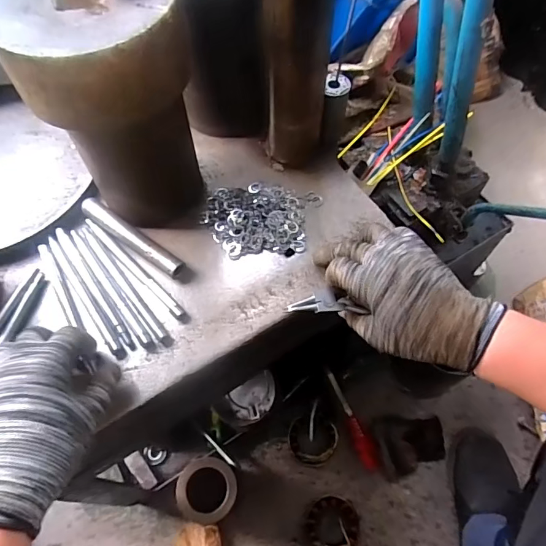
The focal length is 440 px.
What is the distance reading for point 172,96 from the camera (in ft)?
1.252

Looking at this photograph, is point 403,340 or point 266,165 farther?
point 266,165

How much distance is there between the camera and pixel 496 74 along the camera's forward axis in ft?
3.851

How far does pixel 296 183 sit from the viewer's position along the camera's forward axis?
0.520m

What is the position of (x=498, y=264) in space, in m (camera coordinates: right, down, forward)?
(0.496, -0.018, 0.960)

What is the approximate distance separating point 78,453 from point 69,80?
0.268 m

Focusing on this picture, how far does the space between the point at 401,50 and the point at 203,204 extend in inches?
16.01

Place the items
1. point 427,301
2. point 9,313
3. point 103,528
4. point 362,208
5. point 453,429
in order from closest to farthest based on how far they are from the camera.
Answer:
point 427,301
point 9,313
point 362,208
point 103,528
point 453,429

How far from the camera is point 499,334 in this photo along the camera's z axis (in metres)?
0.353

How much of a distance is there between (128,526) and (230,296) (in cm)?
52.7

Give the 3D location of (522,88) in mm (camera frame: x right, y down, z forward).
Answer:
(705, -521, 1233)

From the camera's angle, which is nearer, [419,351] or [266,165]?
[419,351]

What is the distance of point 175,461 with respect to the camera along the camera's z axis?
2.529ft

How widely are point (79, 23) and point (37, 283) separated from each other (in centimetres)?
25.6

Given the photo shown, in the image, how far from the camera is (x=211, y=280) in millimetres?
459

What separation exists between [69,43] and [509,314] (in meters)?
0.394

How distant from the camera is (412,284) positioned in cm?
37.1

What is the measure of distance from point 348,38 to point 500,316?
525 mm

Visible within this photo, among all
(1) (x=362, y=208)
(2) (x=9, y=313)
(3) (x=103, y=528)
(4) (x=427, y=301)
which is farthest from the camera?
(3) (x=103, y=528)

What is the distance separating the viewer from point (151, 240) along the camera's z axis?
0.463 m

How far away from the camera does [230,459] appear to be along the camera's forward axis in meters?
0.731

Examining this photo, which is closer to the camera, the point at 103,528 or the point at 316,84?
the point at 316,84

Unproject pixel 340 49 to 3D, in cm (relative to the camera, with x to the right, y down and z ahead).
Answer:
(10.7, -35.6, 69.7)
